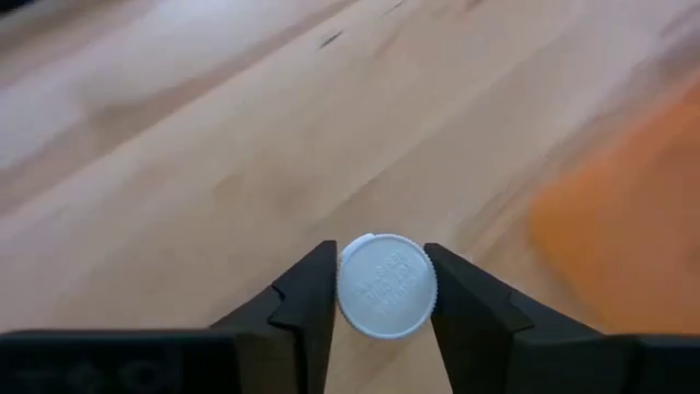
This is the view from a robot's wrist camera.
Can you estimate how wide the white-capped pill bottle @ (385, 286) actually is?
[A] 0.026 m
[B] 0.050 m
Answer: [A] 0.026 m
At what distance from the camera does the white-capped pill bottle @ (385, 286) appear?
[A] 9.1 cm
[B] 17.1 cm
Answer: [A] 9.1 cm
